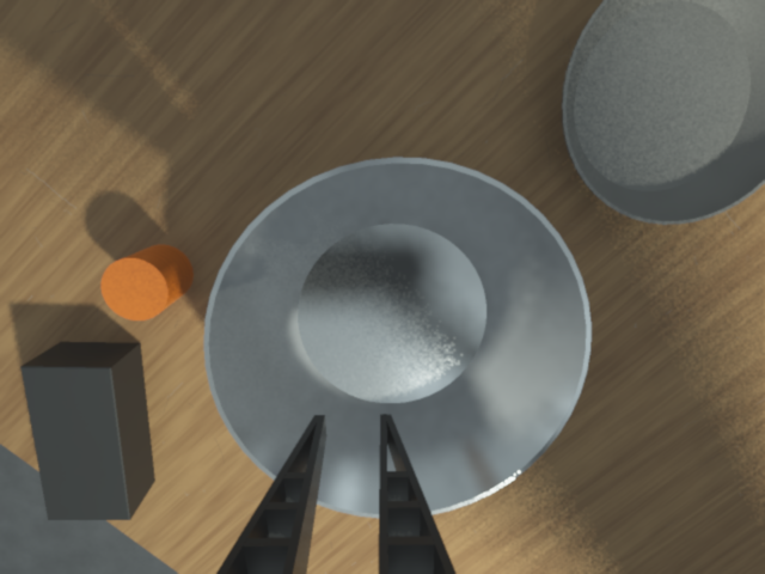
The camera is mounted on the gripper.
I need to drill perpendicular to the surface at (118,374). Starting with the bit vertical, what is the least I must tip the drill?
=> ~90 degrees
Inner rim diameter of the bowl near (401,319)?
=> ~0.128 metres
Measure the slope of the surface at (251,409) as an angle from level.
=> ~60 degrees
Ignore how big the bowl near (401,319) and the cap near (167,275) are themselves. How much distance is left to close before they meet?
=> ~0.027 metres
